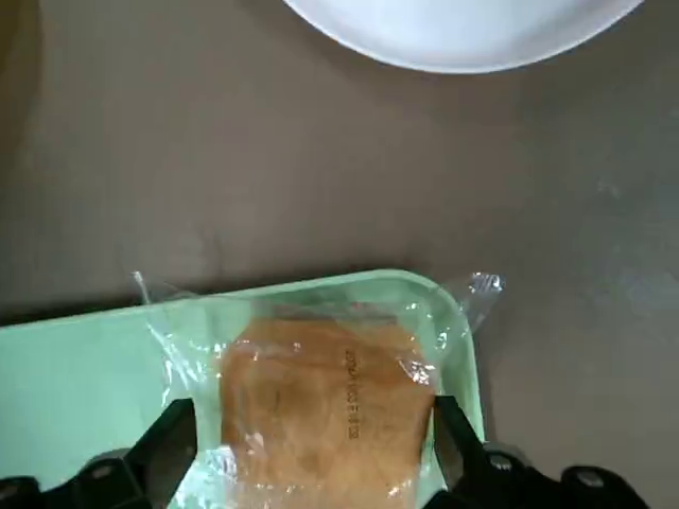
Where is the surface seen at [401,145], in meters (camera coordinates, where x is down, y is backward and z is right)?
(-0.046, -0.170, 0.025)

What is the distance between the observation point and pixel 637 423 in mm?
180

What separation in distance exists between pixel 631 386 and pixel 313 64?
0.20 metres

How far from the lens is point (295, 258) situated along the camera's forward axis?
17.8 cm

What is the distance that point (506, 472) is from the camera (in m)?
0.09

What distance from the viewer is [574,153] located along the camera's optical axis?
0.553 ft

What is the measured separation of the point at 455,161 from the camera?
17.0cm

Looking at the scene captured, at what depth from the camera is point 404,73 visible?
0.17m

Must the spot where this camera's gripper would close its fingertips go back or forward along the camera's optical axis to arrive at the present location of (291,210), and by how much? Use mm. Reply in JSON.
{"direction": "forward", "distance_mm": 20}

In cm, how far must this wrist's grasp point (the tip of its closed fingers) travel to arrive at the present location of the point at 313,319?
3.2

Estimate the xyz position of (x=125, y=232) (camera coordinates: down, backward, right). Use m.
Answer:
(-0.010, -0.179, -0.094)

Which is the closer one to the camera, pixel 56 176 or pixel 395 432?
pixel 395 432

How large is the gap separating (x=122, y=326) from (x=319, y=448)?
0.345 feet

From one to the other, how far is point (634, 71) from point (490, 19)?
0.06m

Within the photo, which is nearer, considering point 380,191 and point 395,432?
point 395,432

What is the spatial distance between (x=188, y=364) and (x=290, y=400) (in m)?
0.07

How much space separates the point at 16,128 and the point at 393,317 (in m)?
0.18

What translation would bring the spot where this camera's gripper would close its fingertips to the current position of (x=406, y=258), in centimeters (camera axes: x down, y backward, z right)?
(-5.4, -2.0, 3.7)

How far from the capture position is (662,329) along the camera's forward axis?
17.5cm

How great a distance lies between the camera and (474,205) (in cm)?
17.2

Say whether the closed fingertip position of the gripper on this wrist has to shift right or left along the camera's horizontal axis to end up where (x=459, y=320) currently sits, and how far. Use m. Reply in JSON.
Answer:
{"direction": "right", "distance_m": 0.058}

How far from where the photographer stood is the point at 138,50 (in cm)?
17.0

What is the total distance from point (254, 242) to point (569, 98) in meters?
0.14

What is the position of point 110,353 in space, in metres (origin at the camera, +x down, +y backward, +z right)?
(0.044, -0.182, -0.103)

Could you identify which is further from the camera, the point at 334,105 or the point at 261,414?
the point at 334,105
